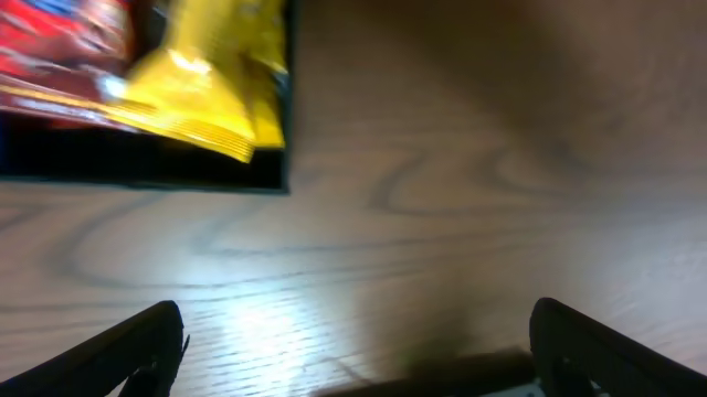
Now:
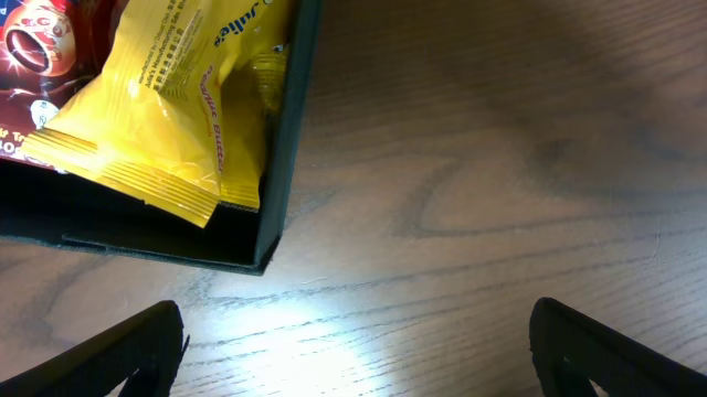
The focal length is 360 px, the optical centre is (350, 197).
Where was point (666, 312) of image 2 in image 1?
[567, 286]
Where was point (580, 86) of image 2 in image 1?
[524, 104]
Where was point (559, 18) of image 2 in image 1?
[514, 47]
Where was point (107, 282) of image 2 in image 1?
[124, 230]
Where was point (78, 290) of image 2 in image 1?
[99, 235]
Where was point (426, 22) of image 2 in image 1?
[409, 38]
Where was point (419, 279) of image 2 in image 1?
[382, 247]
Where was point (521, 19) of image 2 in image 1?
[485, 44]
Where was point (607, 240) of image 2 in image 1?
[530, 228]
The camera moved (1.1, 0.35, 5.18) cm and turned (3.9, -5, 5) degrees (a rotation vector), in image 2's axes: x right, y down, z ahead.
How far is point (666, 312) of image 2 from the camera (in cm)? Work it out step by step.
In image 1: (567, 286)
Lens distortion: small
With the camera's turn undone = (567, 286) rotated by (-3.9, 5, -5) degrees = (626, 296)
Parallax in x = 626 - 666 = -40 px
Pixels from centre = 626 - 350 = 276 px
Depth = (focal length * move right - pixels from centre * move ahead) / parallax = (360 * 1.1 - 276 * 5.18) / (-40) = (396 - 1429.68) / (-40) = -1033.68 / (-40) = 25.8 cm
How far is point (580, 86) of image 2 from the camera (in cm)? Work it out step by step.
In image 1: (524, 104)
Lens distortion: small
With the camera's turn undone = (524, 104) rotated by (-3.9, 5, -5) degrees = (553, 110)
Parallax in x = 553 - 580 = -27 px
Pixels from centre = 553 - 350 = 203 px
Depth = (focal length * move right - pixels from centre * move ahead) / parallax = (360 * 1.1 - 203 * 5.18) / (-27) = (396 - 1051.54) / (-27) = -655.54 / (-27) = 24.3 cm
